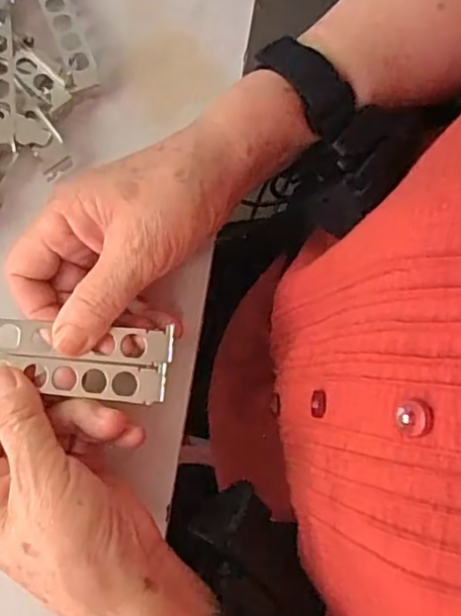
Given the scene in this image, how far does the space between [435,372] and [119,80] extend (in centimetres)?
26.2

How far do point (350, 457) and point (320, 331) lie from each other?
0.060 meters

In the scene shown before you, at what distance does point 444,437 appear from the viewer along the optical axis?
213 millimetres

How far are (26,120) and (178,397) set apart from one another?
0.616 feet

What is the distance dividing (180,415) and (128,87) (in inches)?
8.12

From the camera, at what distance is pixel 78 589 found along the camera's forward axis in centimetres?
24.0

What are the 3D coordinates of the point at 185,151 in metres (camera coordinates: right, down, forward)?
(-0.024, -0.075, 0.280)

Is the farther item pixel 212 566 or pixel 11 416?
pixel 212 566

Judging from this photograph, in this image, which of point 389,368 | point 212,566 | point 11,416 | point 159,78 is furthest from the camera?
point 159,78

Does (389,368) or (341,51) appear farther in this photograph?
(341,51)

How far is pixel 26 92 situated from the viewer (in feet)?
1.101

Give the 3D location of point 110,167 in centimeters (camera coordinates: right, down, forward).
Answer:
(-6.1, -6.9, 28.2)

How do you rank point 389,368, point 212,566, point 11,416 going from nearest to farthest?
point 389,368, point 11,416, point 212,566

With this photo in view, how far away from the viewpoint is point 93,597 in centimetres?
24.2

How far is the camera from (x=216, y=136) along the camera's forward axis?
0.287 meters

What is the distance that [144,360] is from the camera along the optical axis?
296mm

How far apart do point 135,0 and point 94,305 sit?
0.736 feet

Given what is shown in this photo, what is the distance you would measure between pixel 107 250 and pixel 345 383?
12.2 cm

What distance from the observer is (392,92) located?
0.324 metres

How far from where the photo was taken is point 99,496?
25.8 centimetres

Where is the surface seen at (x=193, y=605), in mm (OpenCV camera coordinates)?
(-20, 134, 270)

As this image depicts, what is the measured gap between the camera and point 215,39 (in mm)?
381

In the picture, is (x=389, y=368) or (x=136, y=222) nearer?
(x=389, y=368)
